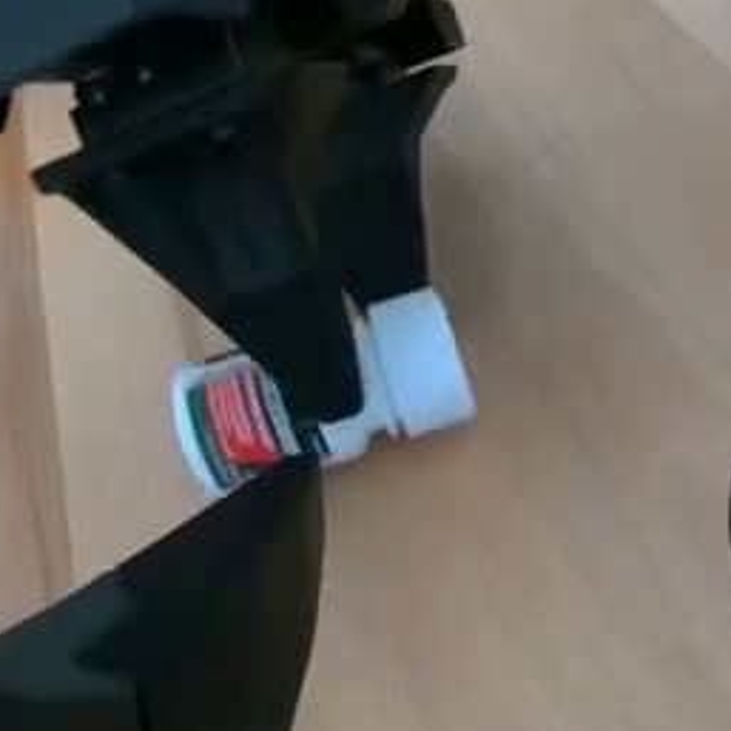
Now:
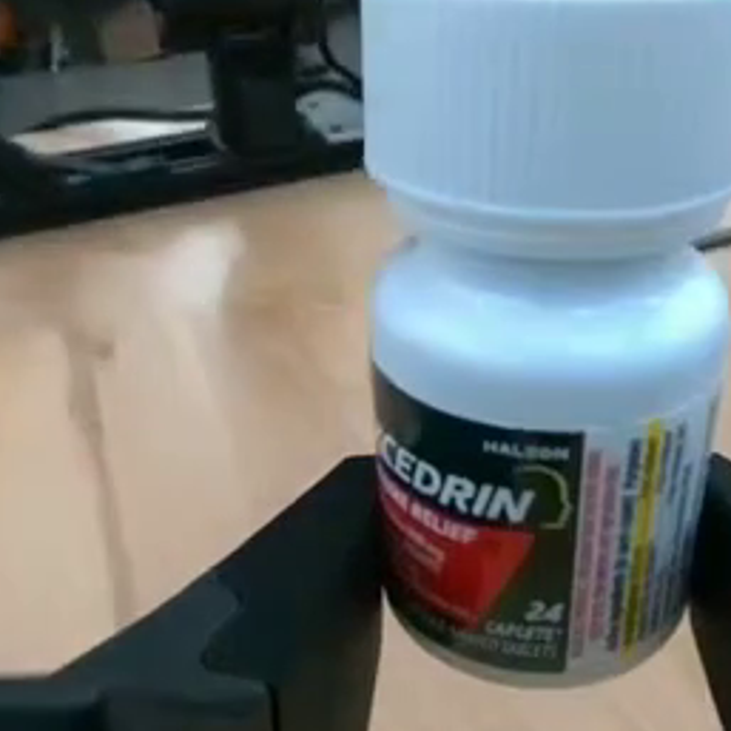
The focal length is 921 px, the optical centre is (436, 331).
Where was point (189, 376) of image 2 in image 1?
hidden
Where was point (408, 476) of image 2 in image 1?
moved
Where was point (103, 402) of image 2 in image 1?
hidden
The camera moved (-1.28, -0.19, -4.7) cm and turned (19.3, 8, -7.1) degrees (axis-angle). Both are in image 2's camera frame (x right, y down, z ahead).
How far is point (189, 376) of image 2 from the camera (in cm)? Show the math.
Same point in image 1: hidden, so can't triangulate
Estimated depth ≈ 39.7 cm
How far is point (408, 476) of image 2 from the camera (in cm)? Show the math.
Same point in image 1: it moved, so can't triangulate
Estimated depth ≈ 8.5 cm
